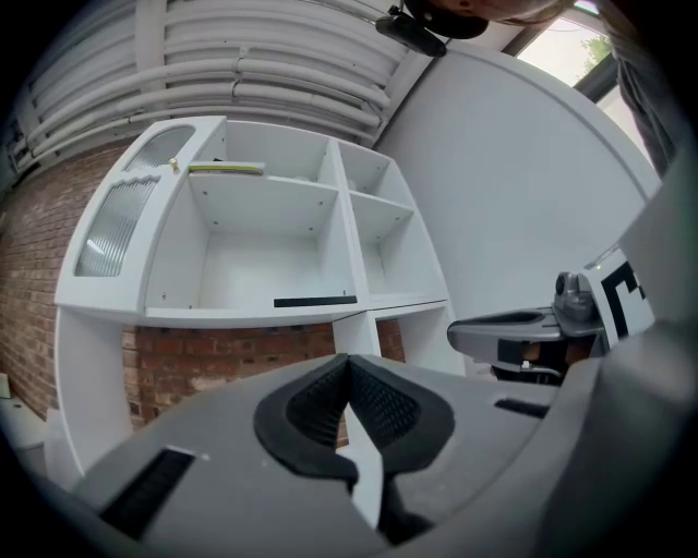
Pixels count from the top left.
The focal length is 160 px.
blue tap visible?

no

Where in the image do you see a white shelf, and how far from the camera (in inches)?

x=343, y=234, 15 inches

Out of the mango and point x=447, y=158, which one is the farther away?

I can't answer that: there isn't a mango in the photo.

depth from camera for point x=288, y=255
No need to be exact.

approximately 22 inches

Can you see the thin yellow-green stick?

yes

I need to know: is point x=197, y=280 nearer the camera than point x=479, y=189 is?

yes

